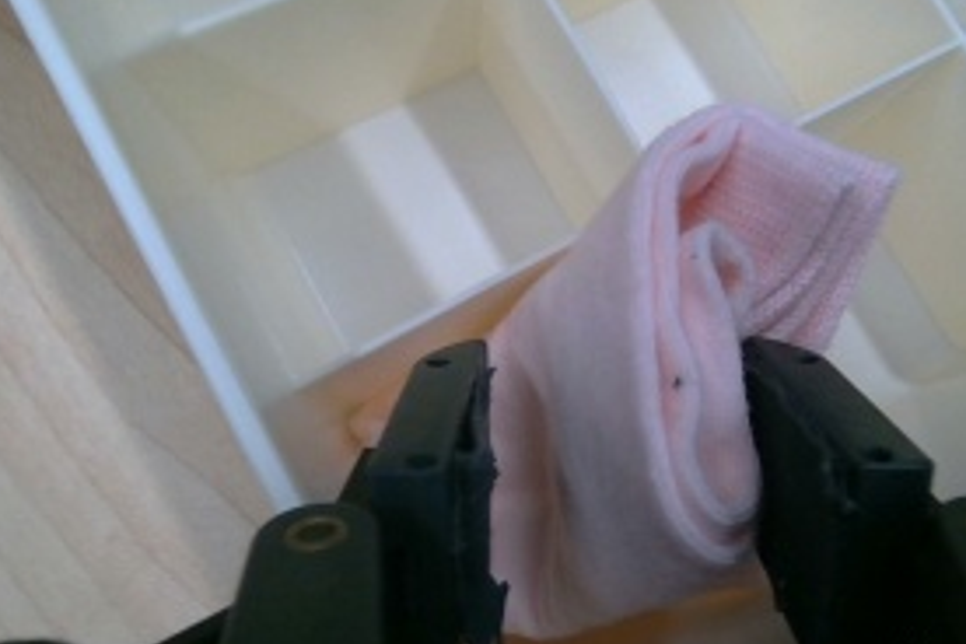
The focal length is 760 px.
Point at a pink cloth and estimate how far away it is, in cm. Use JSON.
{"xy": [652, 407], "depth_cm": 7.8}
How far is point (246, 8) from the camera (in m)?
0.118
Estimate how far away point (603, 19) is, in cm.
17.7
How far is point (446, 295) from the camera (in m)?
0.160
